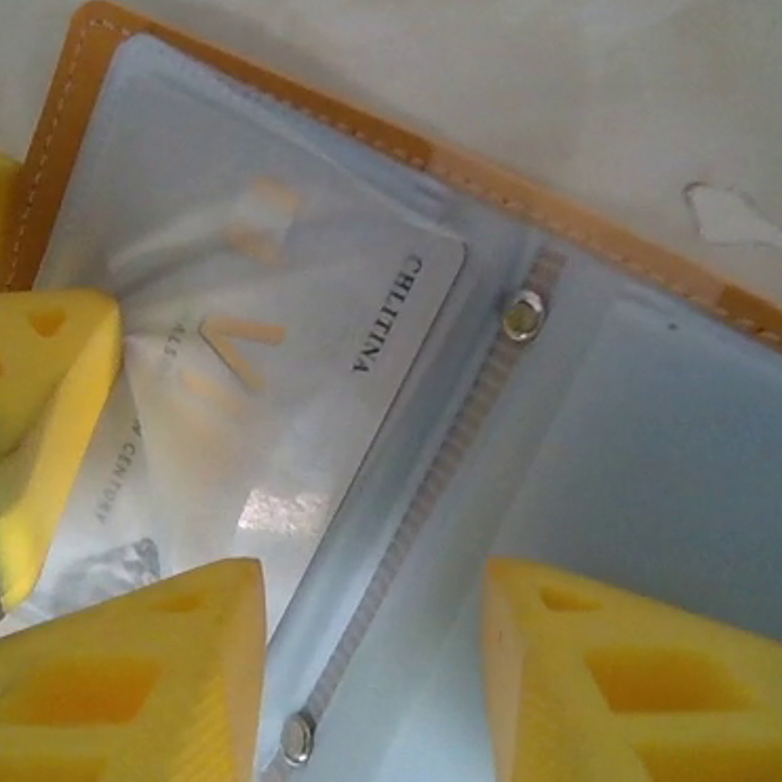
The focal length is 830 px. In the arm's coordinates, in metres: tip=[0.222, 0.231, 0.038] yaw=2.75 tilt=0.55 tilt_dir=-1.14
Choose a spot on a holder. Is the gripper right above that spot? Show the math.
Holder: pixel (749, 490)
Going straight down, the gripper lands at: (436, 533)
Offset right in the image ≈ 0.038 m
Offset up in the image ≈ 0.010 m
Image right, in the arm's axes = (cos(yaw), sin(yaw)) = (cos(2.75), sin(2.75)) = (-0.924, 0.382)
Image up, in the arm's axes = (-sin(yaw), cos(yaw)) = (-0.382, -0.924)
Move = offset right × image right + offset up × image up = 0.038 × (-0.924, 0.382) + 0.010 × (-0.382, -0.924) = (-0.039, 0.005) m
Goal = tip + move = (0.222, 0.231) + (-0.039, 0.005) = (0.183, 0.236) m
Distance to move = √((-0.039)² + 0.005²) = 0.039 m
Lined up (within 0.02 m)? 0.039 ≥ 0.02, so no
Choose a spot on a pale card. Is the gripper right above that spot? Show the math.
Pale card: pixel (308, 363)
Going straight down, the gripper lands at: (436, 533)
Offset right in the image ≈ -0.019 m
Offset up in the image ≈ 0.022 m
Image right, in the arm's axes = (cos(yaw), sin(yaw)) = (cos(2.75), sin(2.75)) = (-0.924, 0.382)
Image up, in the arm's axes = (-sin(yaw), cos(yaw)) = (-0.382, -0.924)
Move = offset right × image right + offset up × image up = -0.019 × (-0.924, 0.382) + 0.022 × (-0.382, -0.924) = (0.009, -0.028) m
Goal = tip + move = (0.222, 0.231) + (0.009, -0.028) = (0.231, 0.203) m
Distance to move = √(0.009² + (-0.028)²) = 0.029 m
Lined up (within 0.02 m)? 0.029 ≥ 0.02, so no
